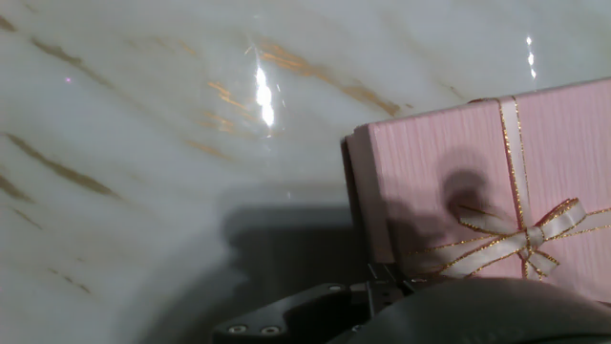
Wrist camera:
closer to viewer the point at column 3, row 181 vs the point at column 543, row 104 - the point at column 543, row 104
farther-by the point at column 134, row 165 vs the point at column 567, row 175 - 2.2 inches
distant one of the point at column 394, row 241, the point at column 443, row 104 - the point at column 443, row 104
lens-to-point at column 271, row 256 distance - 11.1 inches
